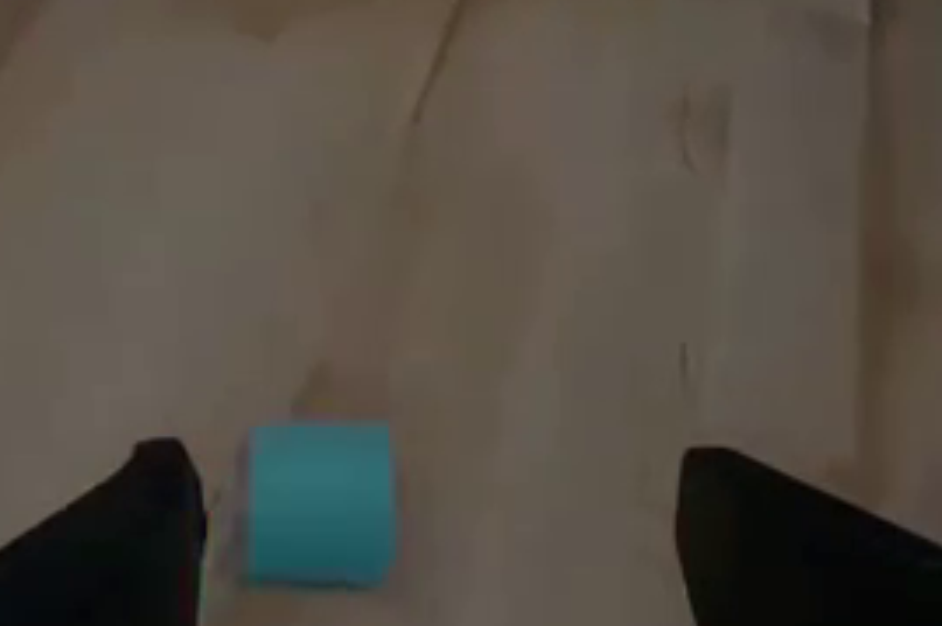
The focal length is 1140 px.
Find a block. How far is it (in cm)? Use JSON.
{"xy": [316, 505], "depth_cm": 22.9}
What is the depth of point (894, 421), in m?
0.287
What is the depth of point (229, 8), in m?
0.343
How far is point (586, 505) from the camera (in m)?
0.257
